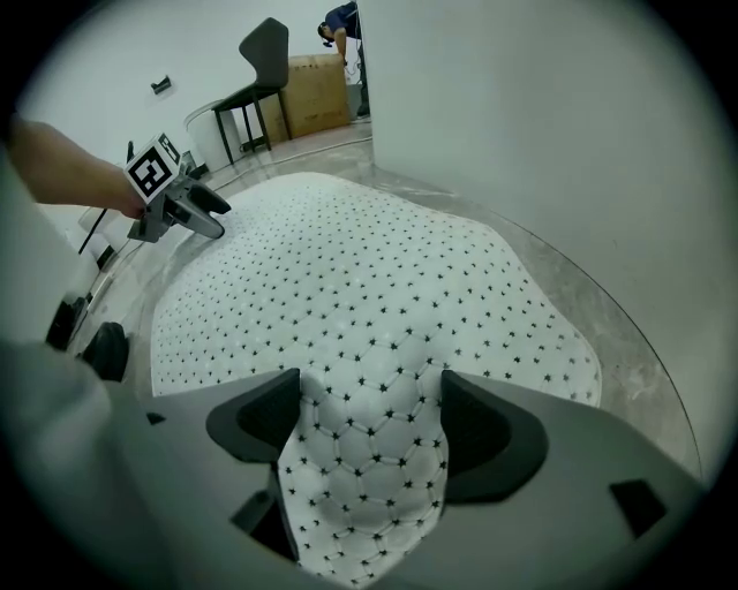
larger camera distance the surface at [353, 425] or the surface at [484, 210]: the surface at [484, 210]
the surface at [260, 289] depth (from camera): 155 mm
the surface at [416, 440] z distance from camera: 81 mm
the surface at [298, 435] z-depth: 86 mm
the surface at [265, 178] depth value: 394 mm
